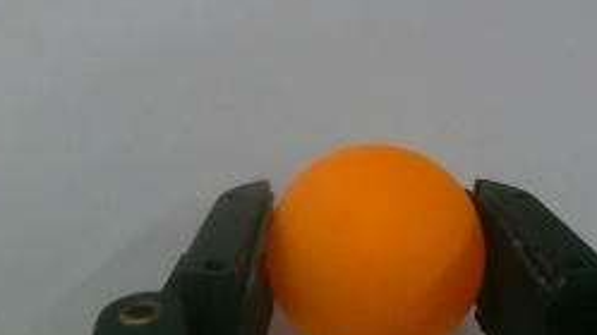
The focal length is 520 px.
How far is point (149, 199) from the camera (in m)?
0.126
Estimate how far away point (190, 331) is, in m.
0.071
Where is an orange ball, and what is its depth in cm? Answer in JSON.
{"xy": [375, 233], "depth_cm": 7.0}
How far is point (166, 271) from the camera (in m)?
0.117
